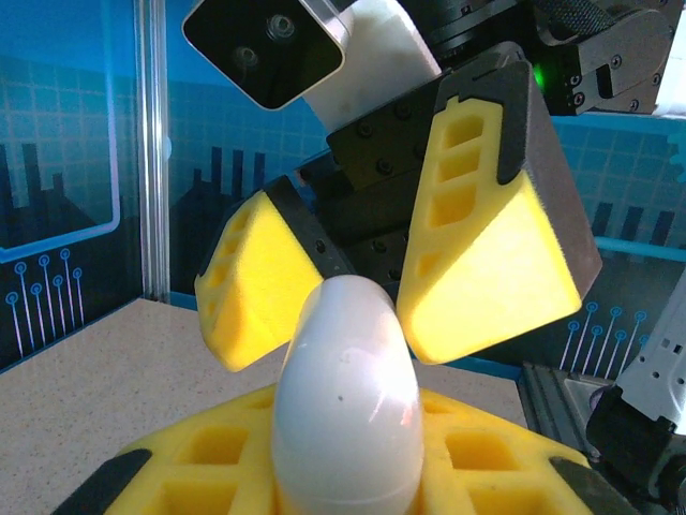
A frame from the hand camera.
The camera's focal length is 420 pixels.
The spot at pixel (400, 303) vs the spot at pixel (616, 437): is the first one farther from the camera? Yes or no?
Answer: No.
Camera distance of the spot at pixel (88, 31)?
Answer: 24.5 inches.
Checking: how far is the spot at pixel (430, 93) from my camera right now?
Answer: 5.2 inches.
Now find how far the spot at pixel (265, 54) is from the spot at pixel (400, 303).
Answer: 3.7 inches.
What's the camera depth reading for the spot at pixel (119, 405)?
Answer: 20.6 inches.
